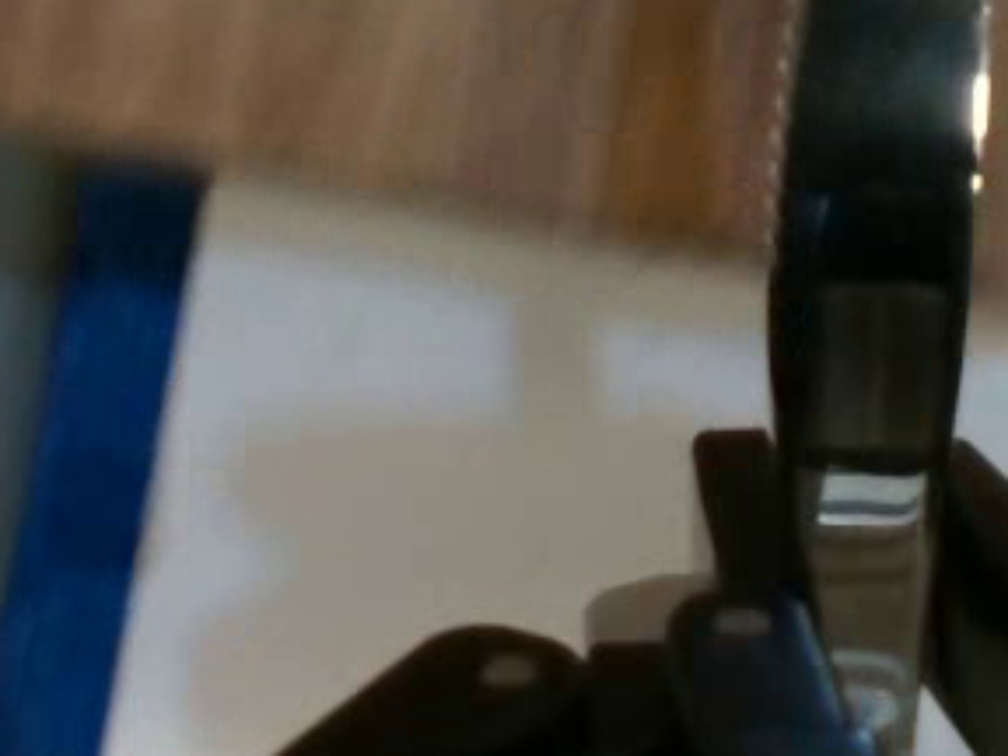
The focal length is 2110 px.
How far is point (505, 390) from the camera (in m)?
0.452
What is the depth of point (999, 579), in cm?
15.5
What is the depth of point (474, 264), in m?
0.456
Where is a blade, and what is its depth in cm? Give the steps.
Pixel: (894, 82)
Endpoints: (794, 68), (986, 86)
Size in pixels = sqrt((986 - 794)**2 + (86 - 68)**2) = 193 px
Physical size ~ 1.3 cm
Distance from the camera = focal length * physical size / size in pixels = 2110 * 1.3 / 193 = 14.2 cm
